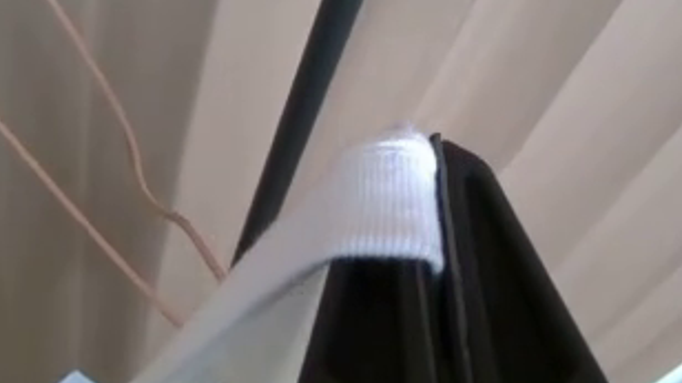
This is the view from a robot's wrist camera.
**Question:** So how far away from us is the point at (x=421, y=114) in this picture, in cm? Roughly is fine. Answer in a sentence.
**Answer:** The distance from the camera to the point at (x=421, y=114) is 80 cm.

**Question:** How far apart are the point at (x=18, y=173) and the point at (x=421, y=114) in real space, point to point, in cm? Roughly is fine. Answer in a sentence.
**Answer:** The point at (x=18, y=173) and the point at (x=421, y=114) are 46 cm apart.

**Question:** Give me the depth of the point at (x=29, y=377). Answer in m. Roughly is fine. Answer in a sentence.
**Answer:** From the lens, the point at (x=29, y=377) is about 1.18 m away.

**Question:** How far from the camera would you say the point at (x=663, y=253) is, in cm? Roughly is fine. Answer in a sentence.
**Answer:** From the viewpoint of this photo, the point at (x=663, y=253) is 108 cm away.

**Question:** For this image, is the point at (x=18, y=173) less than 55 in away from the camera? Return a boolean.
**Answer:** True

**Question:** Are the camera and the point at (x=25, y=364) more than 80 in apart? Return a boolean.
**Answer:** False

